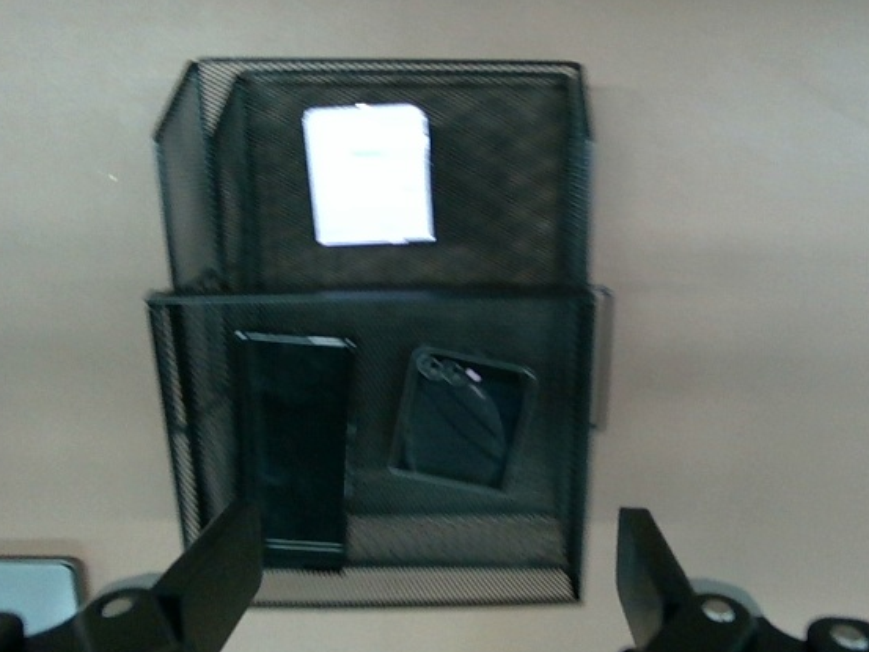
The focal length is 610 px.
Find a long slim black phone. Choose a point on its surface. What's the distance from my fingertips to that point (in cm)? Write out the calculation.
Where the fingertips would meet: pixel (444, 522), depth ~ 16.4 cm
Long slim black phone: pixel (297, 376), depth ~ 47.2 cm
Forward = object depth - fingertip depth = 47.2 - 16.4 = 30.8 cm
Right of the fingertips ~ -13.5 cm
Down from the fingertips ~ -0.1 cm
Straight-line distance = sqrt(forward**2 + right**2 + down**2) = sqrt(30.8**2 + (-13.5)**2 + (-0.1)**2) = 33.6 cm
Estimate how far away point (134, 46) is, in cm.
43.8
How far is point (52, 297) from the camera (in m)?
0.480
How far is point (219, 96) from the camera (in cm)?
40.5
